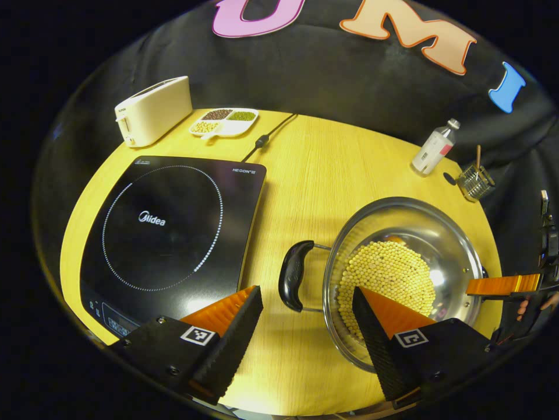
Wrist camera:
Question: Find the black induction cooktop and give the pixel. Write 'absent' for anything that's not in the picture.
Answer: (x=170, y=227)

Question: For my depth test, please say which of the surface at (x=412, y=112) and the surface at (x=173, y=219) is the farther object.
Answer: I'd go with the surface at (x=412, y=112).

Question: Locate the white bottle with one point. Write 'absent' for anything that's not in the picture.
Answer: (x=434, y=147)

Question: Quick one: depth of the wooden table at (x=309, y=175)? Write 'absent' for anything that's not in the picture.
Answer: Depth: 0.328 meters.

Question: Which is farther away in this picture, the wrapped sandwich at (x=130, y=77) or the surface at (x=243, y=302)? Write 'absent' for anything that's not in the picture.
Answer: absent

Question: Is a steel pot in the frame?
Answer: yes

